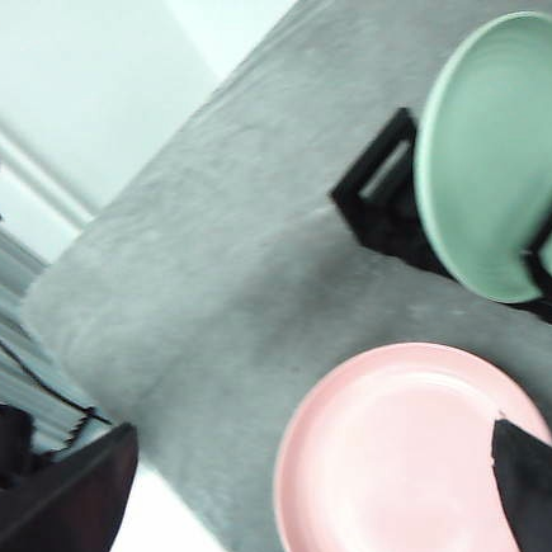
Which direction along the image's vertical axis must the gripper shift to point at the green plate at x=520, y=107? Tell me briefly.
Go up.
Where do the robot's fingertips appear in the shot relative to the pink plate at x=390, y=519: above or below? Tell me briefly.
In the shot, the robot's fingertips are above the pink plate at x=390, y=519.
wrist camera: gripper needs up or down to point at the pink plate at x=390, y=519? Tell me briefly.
It has to go down to point at the pink plate at x=390, y=519.
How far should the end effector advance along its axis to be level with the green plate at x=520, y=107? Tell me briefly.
334 millimeters or so.
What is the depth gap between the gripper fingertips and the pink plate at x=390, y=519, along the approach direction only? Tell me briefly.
221 millimeters or so.
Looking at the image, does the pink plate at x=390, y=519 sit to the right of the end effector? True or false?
true
